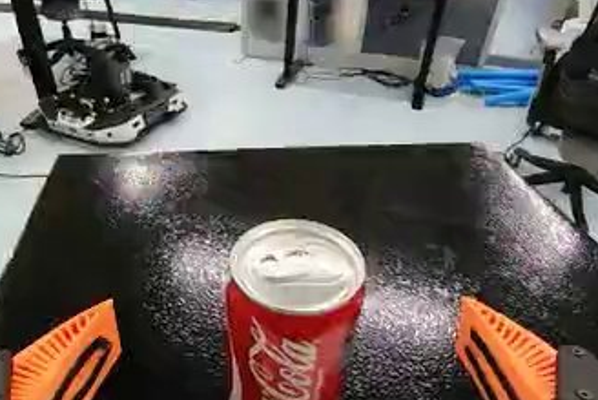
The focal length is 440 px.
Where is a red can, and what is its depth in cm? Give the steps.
Pixel: (296, 271)
Opposite edges: (229, 328), (345, 342)
Apparent span = √((345 − 229)² + (342 − 328)²) = 117 px
Physical span ≈ 4.7 cm
Distance = focal length × physical span ÷ apparent span = 440 × 4.7 ÷ 117 = 17.7 cm
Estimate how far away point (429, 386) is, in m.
0.25
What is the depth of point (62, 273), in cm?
30.6
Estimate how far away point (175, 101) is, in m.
2.35
